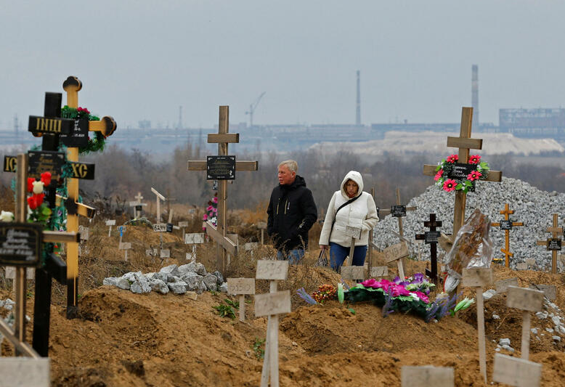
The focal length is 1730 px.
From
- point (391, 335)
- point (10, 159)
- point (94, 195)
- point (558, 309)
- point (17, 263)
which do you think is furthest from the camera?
point (94, 195)

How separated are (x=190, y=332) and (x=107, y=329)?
0.68 metres

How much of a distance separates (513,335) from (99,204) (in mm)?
29347

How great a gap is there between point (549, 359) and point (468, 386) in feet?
6.21

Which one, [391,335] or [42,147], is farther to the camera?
[391,335]

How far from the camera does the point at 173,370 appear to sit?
1194 centimetres

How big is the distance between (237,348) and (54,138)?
2.40 metres

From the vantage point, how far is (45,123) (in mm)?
13081

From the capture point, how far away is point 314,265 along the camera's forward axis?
21.4 meters

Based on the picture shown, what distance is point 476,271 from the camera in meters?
12.4

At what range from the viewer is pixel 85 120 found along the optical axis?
14.8 metres

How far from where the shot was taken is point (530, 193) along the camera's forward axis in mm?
54871

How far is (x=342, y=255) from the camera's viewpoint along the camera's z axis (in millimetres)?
20568

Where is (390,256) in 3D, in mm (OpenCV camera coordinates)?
(1162, 681, 18593)

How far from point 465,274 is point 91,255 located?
13029mm

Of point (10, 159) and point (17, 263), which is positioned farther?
point (10, 159)

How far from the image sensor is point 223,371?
12.3 metres

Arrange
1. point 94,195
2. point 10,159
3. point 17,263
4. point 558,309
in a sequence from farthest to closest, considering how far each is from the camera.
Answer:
point 94,195 > point 558,309 > point 10,159 > point 17,263

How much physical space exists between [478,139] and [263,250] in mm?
5661

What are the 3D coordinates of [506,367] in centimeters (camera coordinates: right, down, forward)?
(107, 83, 820)

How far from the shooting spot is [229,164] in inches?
809

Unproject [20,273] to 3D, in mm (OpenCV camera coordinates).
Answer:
(-1471, 449, 9721)
